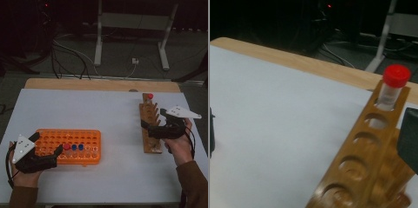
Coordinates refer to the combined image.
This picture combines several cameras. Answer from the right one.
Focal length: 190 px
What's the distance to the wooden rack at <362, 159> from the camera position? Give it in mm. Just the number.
163
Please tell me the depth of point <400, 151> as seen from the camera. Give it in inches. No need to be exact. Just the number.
4
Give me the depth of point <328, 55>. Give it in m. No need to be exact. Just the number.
1.84
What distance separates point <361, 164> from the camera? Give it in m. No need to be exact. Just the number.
0.16
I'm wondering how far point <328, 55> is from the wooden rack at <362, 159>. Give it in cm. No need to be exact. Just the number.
176
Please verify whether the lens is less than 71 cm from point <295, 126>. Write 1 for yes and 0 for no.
1
